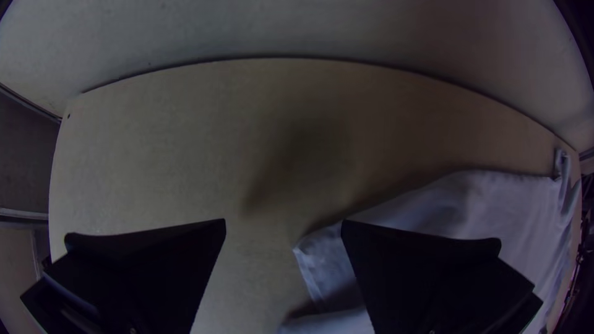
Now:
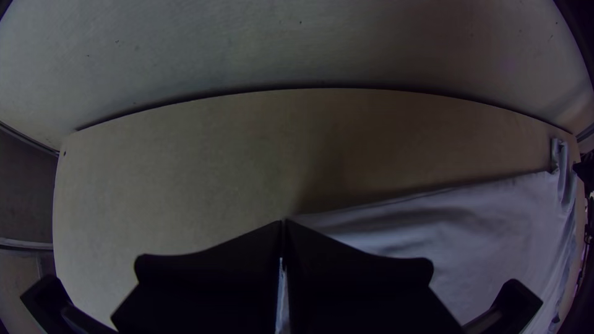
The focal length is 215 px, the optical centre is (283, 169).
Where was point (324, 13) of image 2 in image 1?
out of view
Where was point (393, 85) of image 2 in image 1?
[412, 71]
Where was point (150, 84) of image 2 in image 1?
[170, 45]
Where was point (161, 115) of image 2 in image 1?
[179, 76]
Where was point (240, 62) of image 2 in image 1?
[268, 29]
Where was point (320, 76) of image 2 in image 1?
[344, 53]
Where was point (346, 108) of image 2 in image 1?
[368, 85]
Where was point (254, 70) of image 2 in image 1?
[280, 39]
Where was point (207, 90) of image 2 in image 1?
[228, 56]
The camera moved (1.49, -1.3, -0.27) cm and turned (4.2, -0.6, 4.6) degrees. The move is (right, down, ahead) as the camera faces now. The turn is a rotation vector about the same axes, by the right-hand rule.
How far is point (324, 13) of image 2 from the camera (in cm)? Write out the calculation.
Match in image 1: out of view, so can't triangulate
Estimated depth ≈ 10.7 cm
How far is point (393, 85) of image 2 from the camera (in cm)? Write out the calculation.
Match in image 1: (412, 71)
Lens distortion: too large to triangulate
Estimated depth ≈ 17.4 cm
